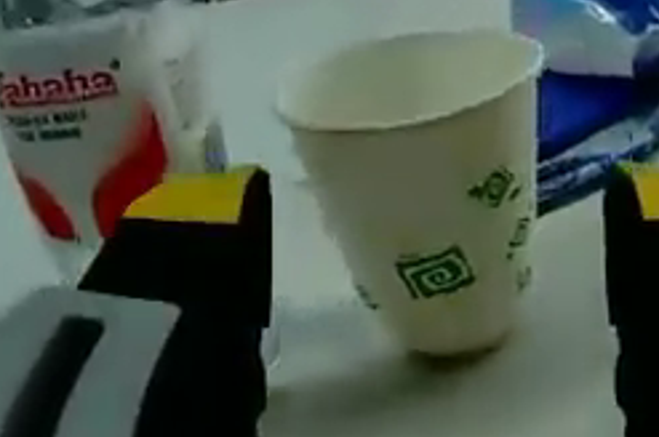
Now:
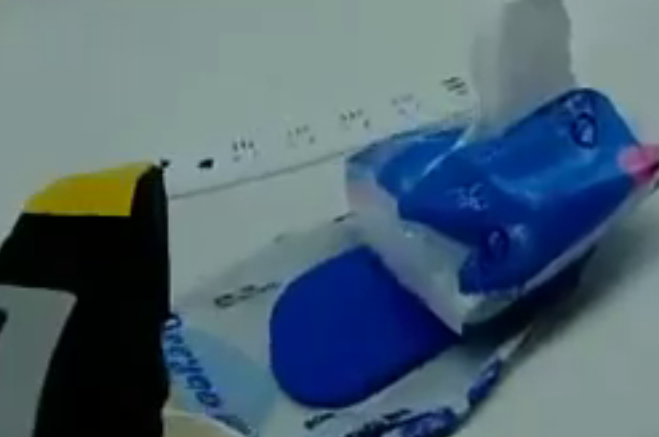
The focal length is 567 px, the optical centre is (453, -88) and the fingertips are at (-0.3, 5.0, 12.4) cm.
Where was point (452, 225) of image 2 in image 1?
out of view
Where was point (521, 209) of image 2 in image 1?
out of view
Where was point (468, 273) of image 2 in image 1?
[629, 23]
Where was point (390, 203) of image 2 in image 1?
out of view
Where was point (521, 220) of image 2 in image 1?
out of view
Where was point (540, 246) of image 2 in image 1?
out of view
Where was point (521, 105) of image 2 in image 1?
out of view
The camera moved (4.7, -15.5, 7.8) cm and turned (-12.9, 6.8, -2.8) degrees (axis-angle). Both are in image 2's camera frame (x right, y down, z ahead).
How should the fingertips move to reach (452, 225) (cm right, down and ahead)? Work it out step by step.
Same point in image 1: out of view, so can't triangulate
Depth: about 21.2 cm
Right of the camera: about 0.0 cm
Down from the camera: about 13.1 cm
Offset = (right, down, depth) - fingertips = (0.0, 13.1, 21.2) - (-0.3, 5.0, 12.4) = (0.3, 8.1, 8.8) cm
Is that point where the fingertips would close? no
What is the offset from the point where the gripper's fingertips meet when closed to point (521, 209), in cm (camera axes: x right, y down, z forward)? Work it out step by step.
Same point in image 1: out of view, so can't triangulate
Depth: about 20.9 cm
Right of the camera: about 2.8 cm
Down from the camera: about 12.2 cm
Offset = (right, down, depth) - fingertips = (2.8, 12.2, 20.9) - (-0.3, 5.0, 12.4) = (3.1, 7.2, 8.5) cm
Is that point where the fingertips would close? no
